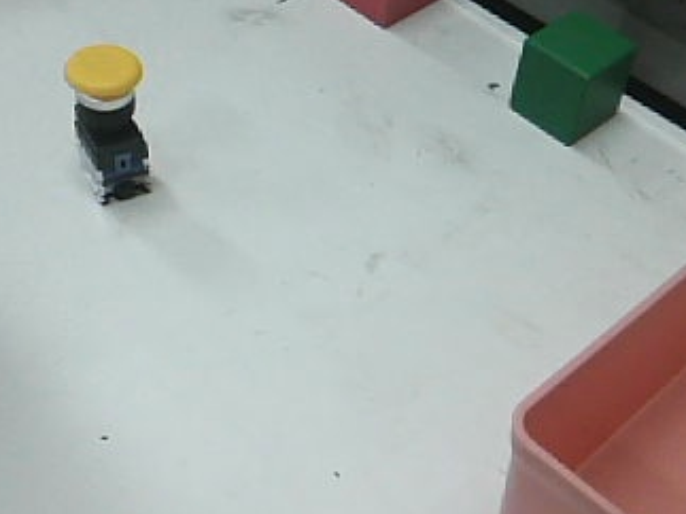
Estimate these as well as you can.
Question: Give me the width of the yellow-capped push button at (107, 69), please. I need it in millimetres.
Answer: Approx. 36 mm

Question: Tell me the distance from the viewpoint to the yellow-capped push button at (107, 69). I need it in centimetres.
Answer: Approx. 52.0 cm

